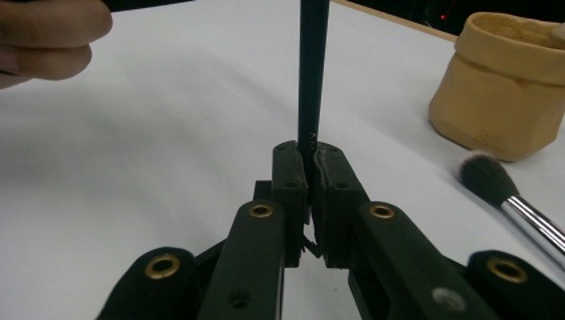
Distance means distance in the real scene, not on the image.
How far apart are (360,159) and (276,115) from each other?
77 millimetres

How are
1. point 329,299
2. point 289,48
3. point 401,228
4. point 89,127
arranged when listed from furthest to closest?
point 289,48 → point 89,127 → point 329,299 → point 401,228

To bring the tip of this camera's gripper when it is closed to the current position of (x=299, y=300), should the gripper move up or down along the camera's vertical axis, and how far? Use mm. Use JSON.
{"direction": "down", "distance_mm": 56}

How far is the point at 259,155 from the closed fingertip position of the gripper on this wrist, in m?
0.090

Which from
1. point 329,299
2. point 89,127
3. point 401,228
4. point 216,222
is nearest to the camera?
point 401,228

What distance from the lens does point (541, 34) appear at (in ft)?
0.651

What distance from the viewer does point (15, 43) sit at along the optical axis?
0.126 m

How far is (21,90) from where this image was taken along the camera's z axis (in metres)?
0.241

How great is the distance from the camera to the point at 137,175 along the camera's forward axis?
0.179 meters

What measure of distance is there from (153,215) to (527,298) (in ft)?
0.515

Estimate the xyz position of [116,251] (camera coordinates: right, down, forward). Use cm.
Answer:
(-8.2, 4.5, 14.2)

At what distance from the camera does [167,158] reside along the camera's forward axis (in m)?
0.192

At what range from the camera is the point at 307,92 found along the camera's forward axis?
7.5 centimetres

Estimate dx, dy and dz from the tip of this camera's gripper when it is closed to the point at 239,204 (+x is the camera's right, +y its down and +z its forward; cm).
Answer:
(-3.3, 1.9, 5.4)

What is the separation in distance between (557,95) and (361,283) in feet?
0.619

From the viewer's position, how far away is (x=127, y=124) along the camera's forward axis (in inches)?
8.49

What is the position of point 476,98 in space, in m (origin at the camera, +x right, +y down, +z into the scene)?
(0.130, -0.041, 0.192)

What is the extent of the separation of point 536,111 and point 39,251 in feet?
0.940

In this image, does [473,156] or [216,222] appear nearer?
[216,222]

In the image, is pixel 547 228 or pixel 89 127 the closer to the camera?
pixel 547 228

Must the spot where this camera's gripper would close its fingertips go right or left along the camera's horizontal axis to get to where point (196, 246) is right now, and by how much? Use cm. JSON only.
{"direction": "left", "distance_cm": 5.2}

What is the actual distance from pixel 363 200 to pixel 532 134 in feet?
0.600

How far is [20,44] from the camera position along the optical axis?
126 mm

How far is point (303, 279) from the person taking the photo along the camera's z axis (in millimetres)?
136

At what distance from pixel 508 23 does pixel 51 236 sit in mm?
320

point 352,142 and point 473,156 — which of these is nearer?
point 473,156

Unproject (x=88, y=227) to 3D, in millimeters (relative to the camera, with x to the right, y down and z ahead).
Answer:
(-101, 35, 151)
